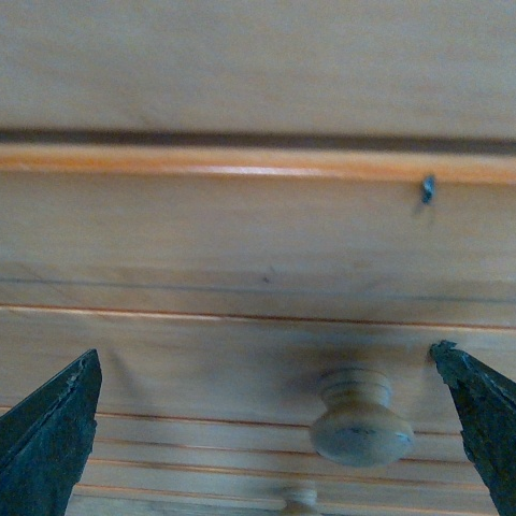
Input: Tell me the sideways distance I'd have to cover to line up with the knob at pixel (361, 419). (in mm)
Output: 22mm right
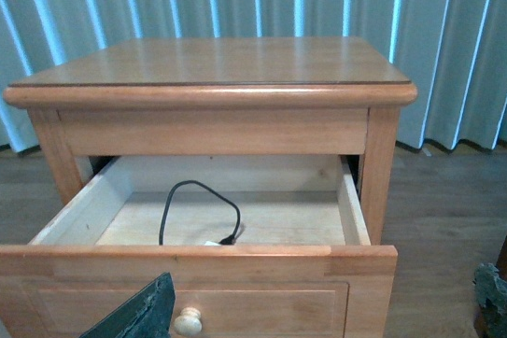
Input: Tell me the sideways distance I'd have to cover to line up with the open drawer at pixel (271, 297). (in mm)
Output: 25mm left
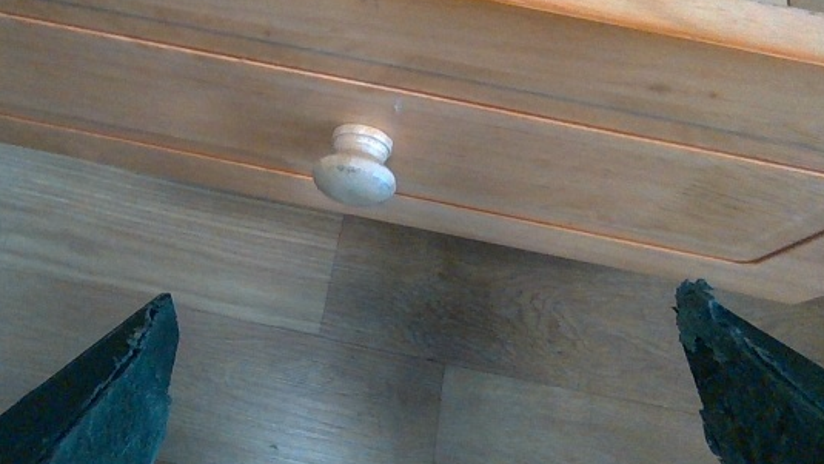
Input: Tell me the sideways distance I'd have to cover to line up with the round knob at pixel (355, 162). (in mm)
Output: 12mm left
